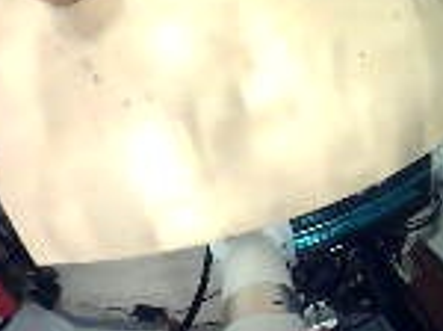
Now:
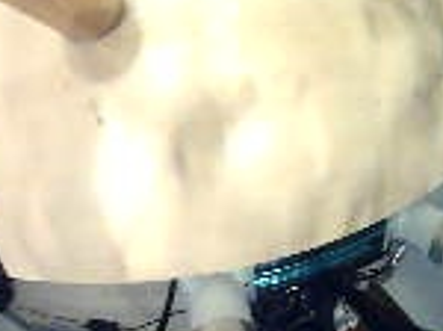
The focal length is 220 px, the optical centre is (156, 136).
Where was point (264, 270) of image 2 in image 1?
[303, 227]
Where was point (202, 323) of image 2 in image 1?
[234, 291]
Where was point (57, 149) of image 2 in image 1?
[67, 121]
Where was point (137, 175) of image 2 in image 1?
[149, 134]
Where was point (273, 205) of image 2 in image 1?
[302, 148]
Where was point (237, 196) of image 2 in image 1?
[261, 142]
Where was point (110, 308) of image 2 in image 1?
[156, 293]
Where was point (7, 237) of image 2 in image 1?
[34, 222]
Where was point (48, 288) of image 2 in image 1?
[93, 279]
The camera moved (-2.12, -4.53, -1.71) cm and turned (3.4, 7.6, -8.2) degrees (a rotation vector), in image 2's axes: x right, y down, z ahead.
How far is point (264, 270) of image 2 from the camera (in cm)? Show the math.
Match in image 1: (303, 227)
Lens distortion: too large to triangulate
Estimated depth ~ 36.4 cm
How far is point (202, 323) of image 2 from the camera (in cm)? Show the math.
Match in image 1: (234, 291)
Lens distortion: too large to triangulate
Estimated depth ~ 25.0 cm
